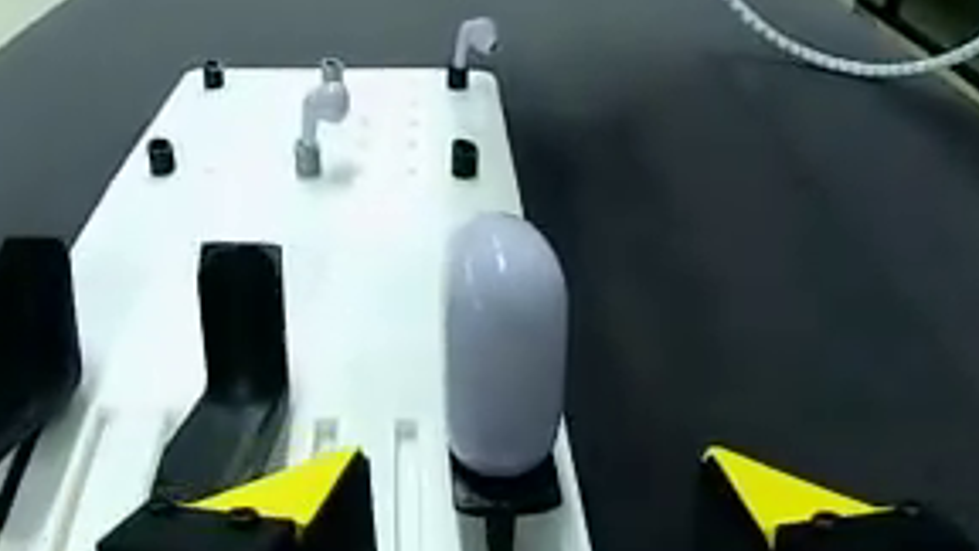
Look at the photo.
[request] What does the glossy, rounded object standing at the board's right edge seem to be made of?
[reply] Smooth plastic
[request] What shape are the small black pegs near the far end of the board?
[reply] Short cylinders
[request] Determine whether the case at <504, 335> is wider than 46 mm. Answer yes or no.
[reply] No
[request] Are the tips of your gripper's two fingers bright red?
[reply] No, they're yellow.
